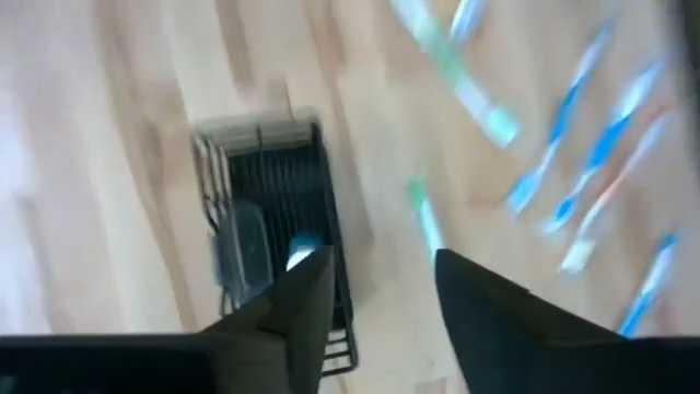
Q: Side of the plastic-wrapped toothbrush at (492,116) with respect to the end effector: left or right? Tell me briefly.
A: Right, no doubt.
Q: Advance the TCP 370 mm along its approach direction: would it remain short of the plastic-wrapped toothbrush at (492,116)? Reply YES or NO.
A: NO
Q: In the hand cam, gripper up or down to aim squarely at the plastic-wrapped toothbrush at (492,116)? Tell me briefly.
A: It's up.
